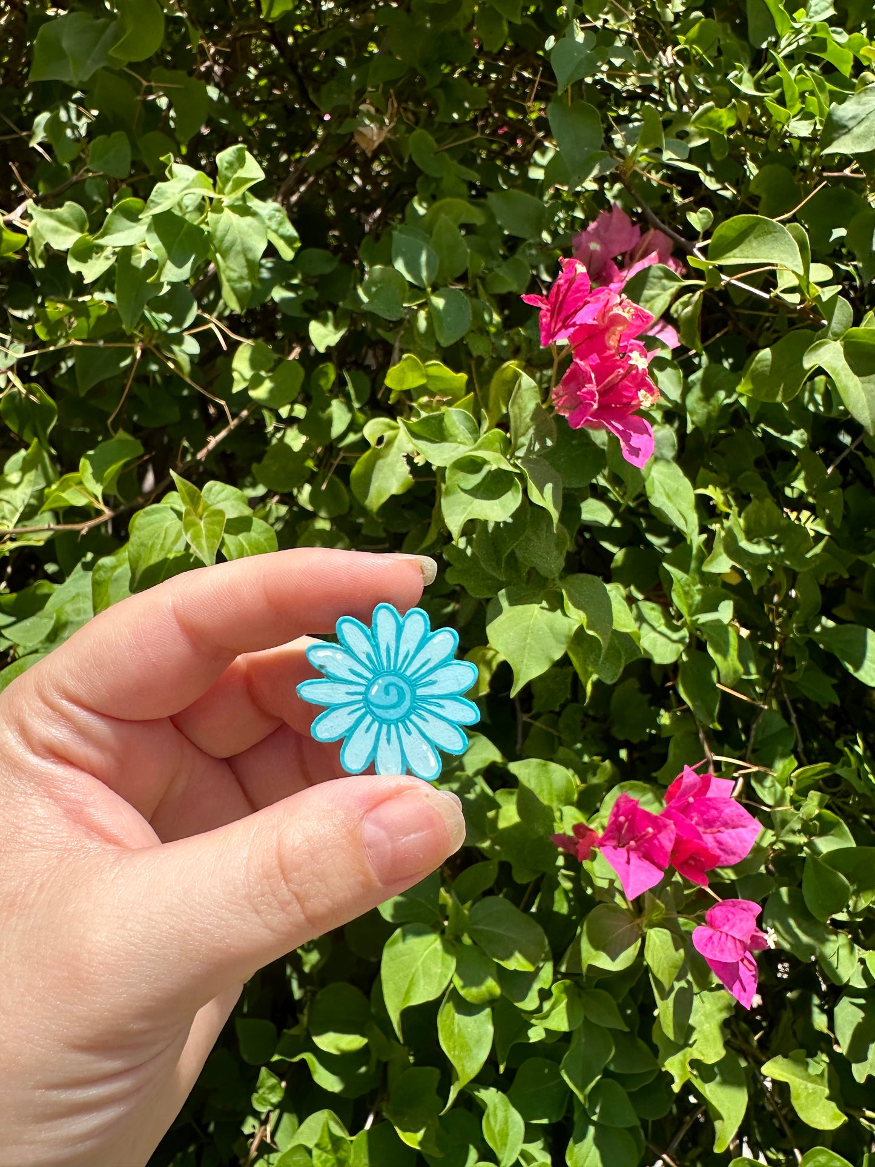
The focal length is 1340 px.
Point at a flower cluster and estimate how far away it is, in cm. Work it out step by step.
Location: (607, 330)
Endpoints: (604, 214), (628, 461)
Size in pixels = sqrt((628 - 604)**2 + (461 - 214)**2) = 248 px
True size ~ 8.8 cm
Depth = focal length * true size / size in pixels = 1340 * 8.8 / 248 = 47.5 cm
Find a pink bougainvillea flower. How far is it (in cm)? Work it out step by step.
Location: (610, 398)
Endpoints: (575, 353), (650, 455)
Size in pixels = sqrt((650 - 575)**2 + (455 - 353)**2) = 127 px
True size ~ 4.4 cm
Depth = focal length * true size / size in pixels = 1340 * 4.4 / 127 = 46.4 cm
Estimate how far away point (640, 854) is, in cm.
48.5
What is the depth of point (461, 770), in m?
0.522
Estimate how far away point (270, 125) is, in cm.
68.7
